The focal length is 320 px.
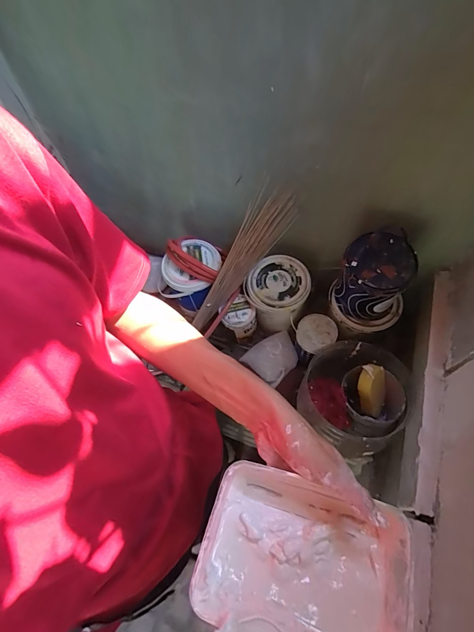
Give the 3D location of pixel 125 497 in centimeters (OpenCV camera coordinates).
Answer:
(-11.2, 18.2, 31.9)

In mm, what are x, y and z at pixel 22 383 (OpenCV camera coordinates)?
(-131, 41, 195)

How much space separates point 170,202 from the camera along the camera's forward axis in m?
0.978

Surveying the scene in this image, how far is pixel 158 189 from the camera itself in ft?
3.142

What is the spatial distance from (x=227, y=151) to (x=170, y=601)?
1.439m

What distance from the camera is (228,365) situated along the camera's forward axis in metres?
0.347

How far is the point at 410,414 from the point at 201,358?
1.754ft

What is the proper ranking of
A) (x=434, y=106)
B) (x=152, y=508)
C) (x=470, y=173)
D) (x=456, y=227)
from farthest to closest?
(x=456, y=227) → (x=470, y=173) → (x=434, y=106) → (x=152, y=508)

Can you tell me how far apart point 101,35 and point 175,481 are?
850mm

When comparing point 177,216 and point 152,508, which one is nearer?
point 152,508

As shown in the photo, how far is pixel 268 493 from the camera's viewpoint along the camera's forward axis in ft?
1.030

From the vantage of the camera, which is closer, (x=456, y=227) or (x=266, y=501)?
(x=266, y=501)

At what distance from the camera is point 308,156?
0.706 m

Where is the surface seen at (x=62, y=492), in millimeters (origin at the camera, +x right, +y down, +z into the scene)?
(-141, 143, 257)

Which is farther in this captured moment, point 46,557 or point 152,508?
point 152,508

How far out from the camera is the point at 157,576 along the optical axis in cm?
38.3

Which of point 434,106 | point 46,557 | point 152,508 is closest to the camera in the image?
point 46,557

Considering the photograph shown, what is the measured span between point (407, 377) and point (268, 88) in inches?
26.26

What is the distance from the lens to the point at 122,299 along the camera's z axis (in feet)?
1.171

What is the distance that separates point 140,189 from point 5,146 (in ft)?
2.805

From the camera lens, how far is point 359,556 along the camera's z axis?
0.289 meters

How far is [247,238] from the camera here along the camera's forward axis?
804 millimetres

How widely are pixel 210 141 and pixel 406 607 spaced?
869 millimetres
